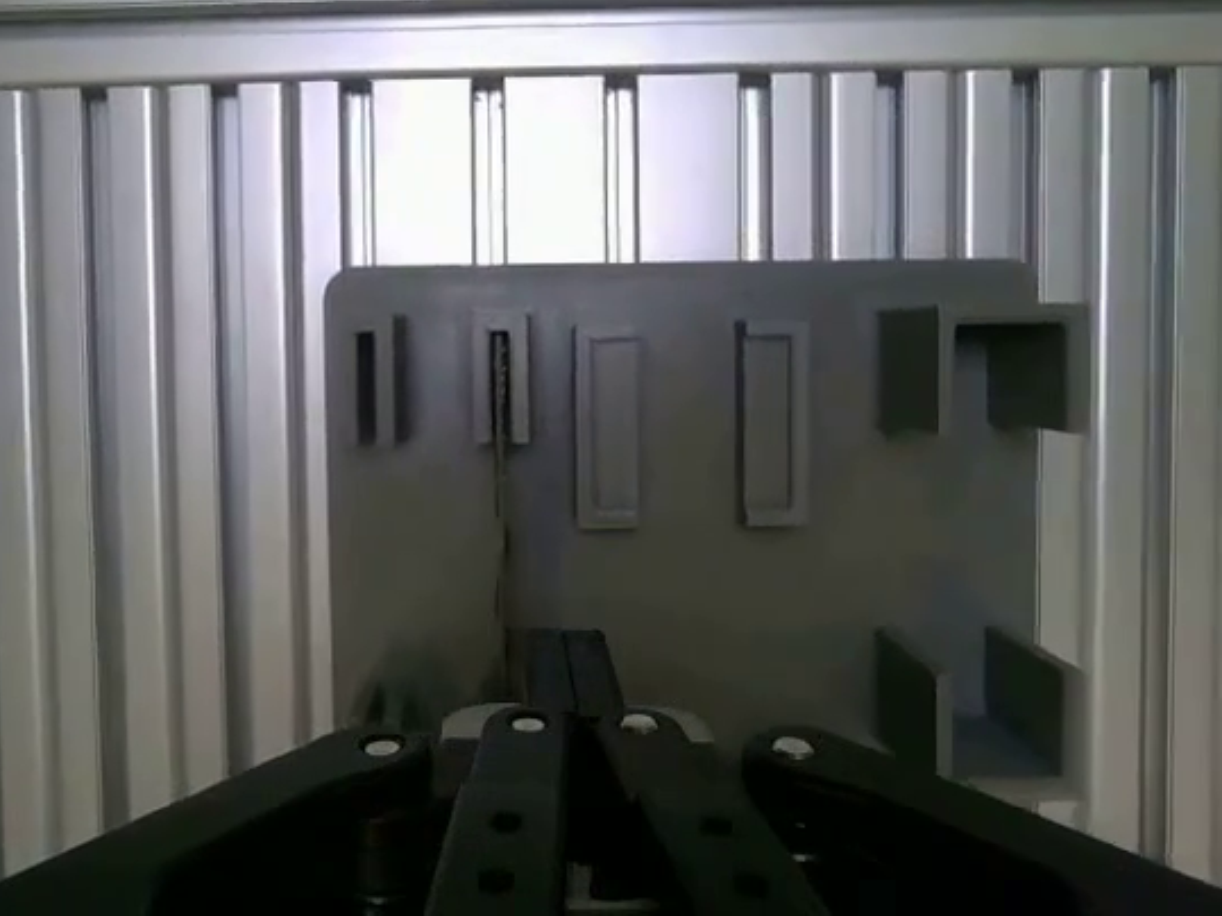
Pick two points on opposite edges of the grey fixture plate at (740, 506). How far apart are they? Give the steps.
Actual size ~ 20.6 cm
Opposite edges: (332, 528), (1034, 528)
Size in the image = 1034 - 332 = 702 px
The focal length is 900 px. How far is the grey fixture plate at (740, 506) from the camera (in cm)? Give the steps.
Distance = focal length * actual size / size in the image = 900 * 20.6 / 702 = 26.4 cm
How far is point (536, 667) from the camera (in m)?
0.134
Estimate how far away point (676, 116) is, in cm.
26.6
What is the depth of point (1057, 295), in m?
0.264
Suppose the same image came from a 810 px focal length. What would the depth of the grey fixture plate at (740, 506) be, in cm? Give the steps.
Distance = focal length * actual size / size in the image = 810 * 20.6 / 702 = 23.8 cm
